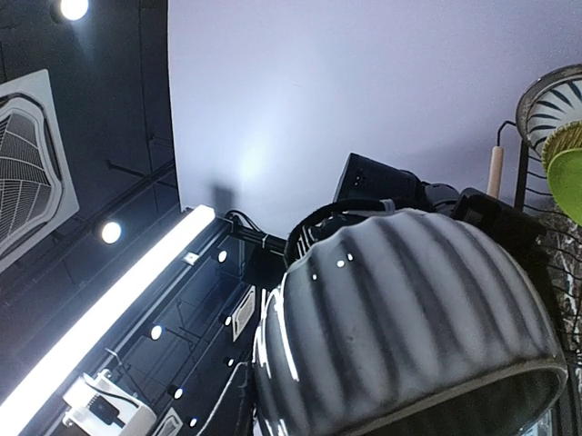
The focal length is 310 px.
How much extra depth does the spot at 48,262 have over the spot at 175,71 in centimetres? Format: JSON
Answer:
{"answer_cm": 106}
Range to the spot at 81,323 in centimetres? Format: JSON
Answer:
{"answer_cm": 49}
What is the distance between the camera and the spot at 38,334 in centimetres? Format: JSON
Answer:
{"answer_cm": 171}
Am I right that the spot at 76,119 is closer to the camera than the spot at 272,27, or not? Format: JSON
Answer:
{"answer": false}
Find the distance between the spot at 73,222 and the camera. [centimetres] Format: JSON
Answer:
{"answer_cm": 197}
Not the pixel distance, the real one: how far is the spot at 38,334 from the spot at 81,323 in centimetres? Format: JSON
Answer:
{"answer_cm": 198}
